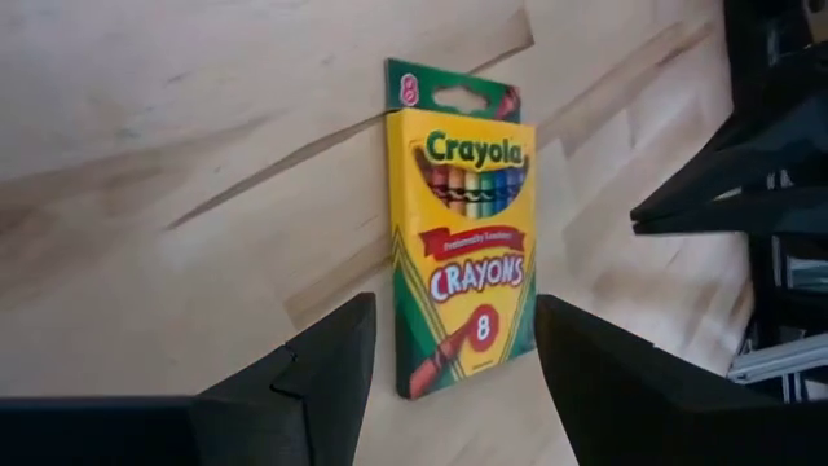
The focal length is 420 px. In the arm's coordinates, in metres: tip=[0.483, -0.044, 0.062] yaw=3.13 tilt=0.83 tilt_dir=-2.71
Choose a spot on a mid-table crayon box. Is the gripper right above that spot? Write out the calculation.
Mid-table crayon box: at (461, 155)
Spot straight below the gripper: (364, 293)
Gap right in the picture ≈ 0.031 m
Gap up in the picture ≈ 0.046 m
Picture right, in the arm's axes = (cos(yaw), sin(yaw)) = (cos(3.13), sin(3.13)) = (-1.000, 0.012)
Picture up, in the arm's axes = (-sin(yaw), cos(yaw)) = (-0.012, -1.000)
Move = gap right * picture right + gap up * picture up = 0.031 * (-1.000, 0.012) + 0.046 * (-0.012, -1.000) = (-0.032, -0.046) m
Goal = tip + move = (0.483, -0.044) + (-0.032, -0.046) = (0.451, -0.090) m
Length of the move = sqrt((-0.032)^2 + (-0.046)^2) = 0.056 m
Lined up (within 0.02 m)? 0.056 >= 0.02, so no
